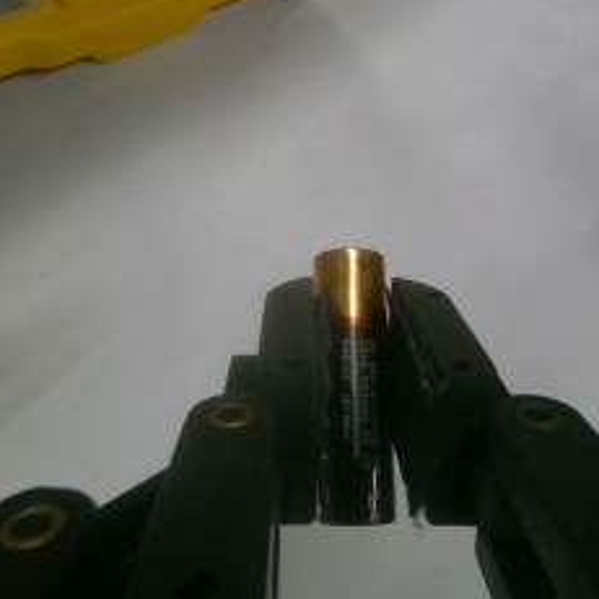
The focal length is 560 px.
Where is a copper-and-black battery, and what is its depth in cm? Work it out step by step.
Position in the image: (348, 273)
Opposite edges: (350, 249), (357, 522)
Span in the image = sqrt((357 - 350)^2 + (522 - 249)^2) = 273 px
Actual span: about 4.1 cm
Depth = focal length * actual span / span in the image = 560 * 4.1 / 273 = 8.4 cm
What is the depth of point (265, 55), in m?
0.268
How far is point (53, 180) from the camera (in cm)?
20.6
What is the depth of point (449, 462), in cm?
7.5
